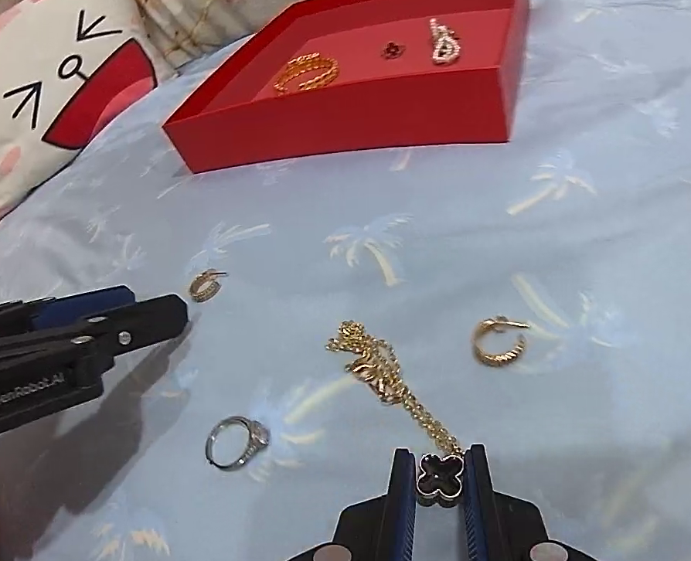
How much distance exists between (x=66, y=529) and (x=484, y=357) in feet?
0.593

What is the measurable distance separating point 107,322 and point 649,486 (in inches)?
7.47

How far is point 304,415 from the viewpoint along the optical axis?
0.159m

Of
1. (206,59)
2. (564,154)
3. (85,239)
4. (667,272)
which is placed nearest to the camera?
(667,272)

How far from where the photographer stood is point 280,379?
175 millimetres

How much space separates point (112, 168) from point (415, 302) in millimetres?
432

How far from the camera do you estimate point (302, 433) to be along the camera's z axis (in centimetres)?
15.3

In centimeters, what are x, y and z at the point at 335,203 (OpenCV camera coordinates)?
(-0.6, -4.1, 25.3)

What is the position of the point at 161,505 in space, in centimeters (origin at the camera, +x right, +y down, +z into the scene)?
(-6.9, 7.6, 14.9)

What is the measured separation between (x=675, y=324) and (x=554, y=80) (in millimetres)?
223

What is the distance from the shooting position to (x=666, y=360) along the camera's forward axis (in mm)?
127

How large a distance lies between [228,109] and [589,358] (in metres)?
0.263

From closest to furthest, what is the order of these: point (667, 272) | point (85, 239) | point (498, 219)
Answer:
point (667, 272)
point (498, 219)
point (85, 239)

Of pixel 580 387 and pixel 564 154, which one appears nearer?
pixel 580 387

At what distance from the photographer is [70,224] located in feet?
1.296

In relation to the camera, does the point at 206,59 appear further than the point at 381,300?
Yes

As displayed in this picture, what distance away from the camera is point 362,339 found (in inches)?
6.91

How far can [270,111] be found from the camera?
290 millimetres

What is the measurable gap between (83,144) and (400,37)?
1.496 feet

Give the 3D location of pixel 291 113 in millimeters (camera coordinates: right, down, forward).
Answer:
(-36, -104, 286)

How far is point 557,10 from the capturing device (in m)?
0.348

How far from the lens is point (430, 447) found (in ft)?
0.441

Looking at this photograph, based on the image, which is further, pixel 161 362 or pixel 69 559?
pixel 161 362
